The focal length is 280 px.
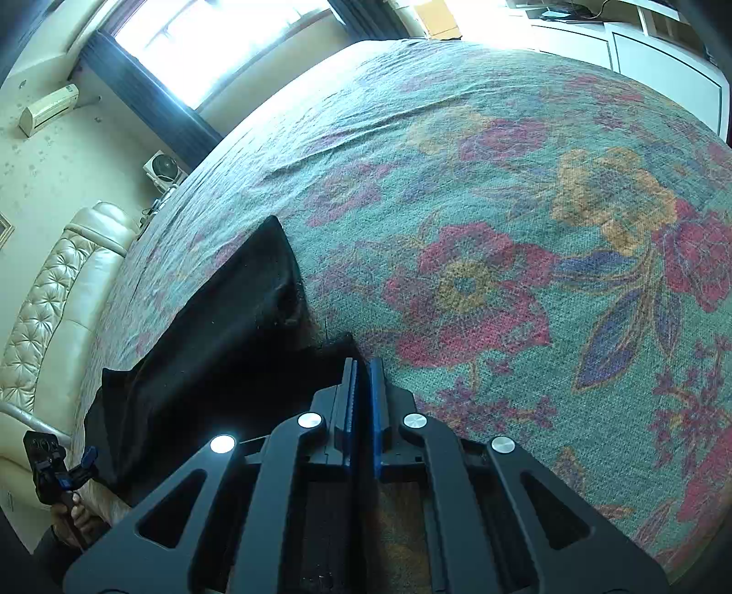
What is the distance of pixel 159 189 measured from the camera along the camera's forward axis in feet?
6.711

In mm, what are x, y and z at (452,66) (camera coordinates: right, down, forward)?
(139, -367, 316)

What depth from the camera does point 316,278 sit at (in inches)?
7.96

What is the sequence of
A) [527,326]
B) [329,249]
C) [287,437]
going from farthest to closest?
[329,249]
[527,326]
[287,437]

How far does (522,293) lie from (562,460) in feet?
0.269

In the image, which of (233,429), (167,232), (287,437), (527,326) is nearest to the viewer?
(287,437)

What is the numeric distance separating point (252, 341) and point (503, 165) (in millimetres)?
211

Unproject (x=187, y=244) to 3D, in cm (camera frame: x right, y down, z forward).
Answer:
(-34.3, -10.4, 46.2)

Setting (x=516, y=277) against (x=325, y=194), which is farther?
(x=325, y=194)

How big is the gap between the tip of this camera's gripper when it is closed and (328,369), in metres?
0.031

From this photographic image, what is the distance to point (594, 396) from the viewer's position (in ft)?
0.271

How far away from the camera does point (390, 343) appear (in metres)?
0.147

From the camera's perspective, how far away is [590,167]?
127 millimetres

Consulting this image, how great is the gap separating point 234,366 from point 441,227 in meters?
0.163

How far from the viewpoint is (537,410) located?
0.311 ft

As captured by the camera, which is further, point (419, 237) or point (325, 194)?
point (325, 194)

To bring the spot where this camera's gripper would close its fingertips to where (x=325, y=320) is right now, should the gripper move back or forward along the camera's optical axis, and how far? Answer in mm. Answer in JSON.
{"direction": "forward", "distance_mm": 48}

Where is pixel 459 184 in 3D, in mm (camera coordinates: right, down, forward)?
(66, -80, 180)

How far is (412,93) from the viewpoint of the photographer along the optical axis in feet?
0.998

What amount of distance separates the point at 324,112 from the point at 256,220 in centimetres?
28.9

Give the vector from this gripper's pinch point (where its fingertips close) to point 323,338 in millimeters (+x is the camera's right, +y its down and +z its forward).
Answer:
(-26, -12, 40)

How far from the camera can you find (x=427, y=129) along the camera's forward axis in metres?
0.237

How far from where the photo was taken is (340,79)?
0.578 meters

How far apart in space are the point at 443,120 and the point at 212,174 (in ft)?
2.509

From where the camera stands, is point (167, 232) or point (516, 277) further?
point (167, 232)

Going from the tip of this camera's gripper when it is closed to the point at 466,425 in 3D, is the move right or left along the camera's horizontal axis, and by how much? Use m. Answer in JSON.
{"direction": "right", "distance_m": 0.043}

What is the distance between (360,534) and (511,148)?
26.2cm
